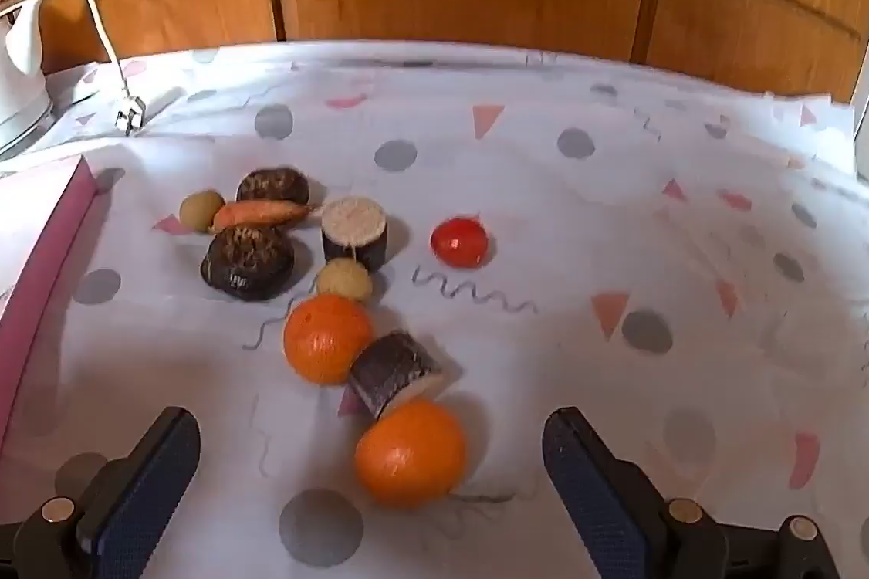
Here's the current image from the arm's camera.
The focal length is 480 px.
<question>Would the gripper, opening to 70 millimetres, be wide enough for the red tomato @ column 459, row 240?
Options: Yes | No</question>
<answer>Yes</answer>
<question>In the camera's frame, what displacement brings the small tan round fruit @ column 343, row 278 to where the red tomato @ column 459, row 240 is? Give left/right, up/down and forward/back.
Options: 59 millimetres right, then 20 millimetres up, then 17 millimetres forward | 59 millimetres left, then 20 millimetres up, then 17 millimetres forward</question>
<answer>59 millimetres right, then 20 millimetres up, then 17 millimetres forward</answer>
